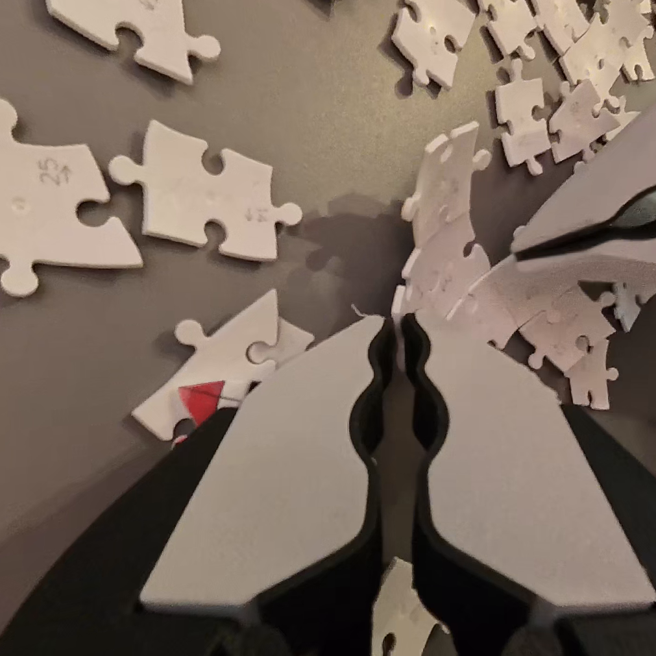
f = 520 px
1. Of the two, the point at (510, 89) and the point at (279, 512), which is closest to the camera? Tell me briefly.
the point at (279, 512)
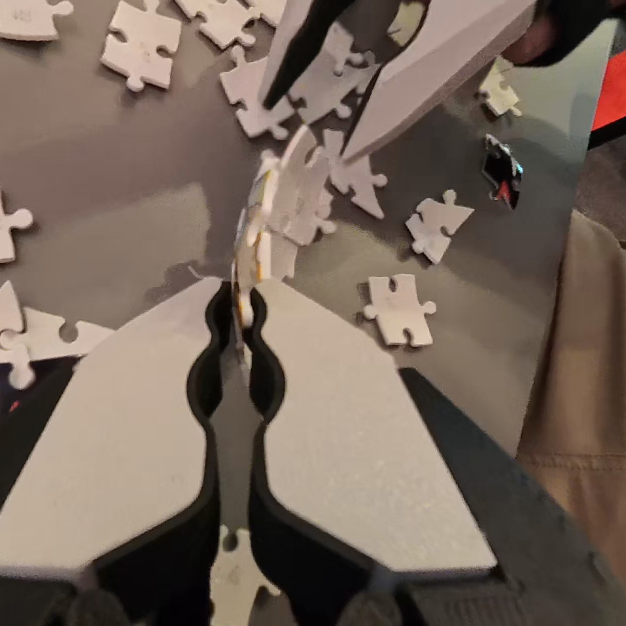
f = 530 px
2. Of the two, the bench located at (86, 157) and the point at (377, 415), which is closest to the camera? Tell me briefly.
the point at (377, 415)
